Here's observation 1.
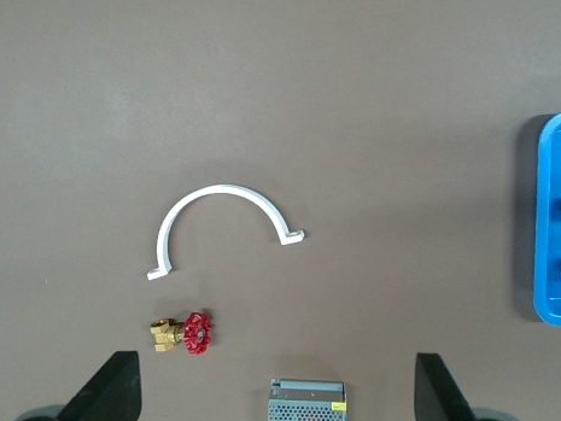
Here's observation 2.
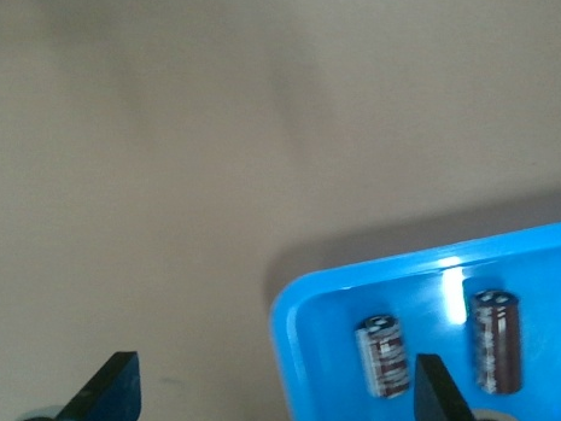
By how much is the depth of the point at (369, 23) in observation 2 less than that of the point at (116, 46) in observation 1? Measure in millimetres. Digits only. 273
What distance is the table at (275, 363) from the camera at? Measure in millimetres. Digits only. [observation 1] 624
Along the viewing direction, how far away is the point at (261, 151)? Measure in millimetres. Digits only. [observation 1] 575
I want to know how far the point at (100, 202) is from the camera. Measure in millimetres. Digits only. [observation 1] 600
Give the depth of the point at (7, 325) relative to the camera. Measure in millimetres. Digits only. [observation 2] 361
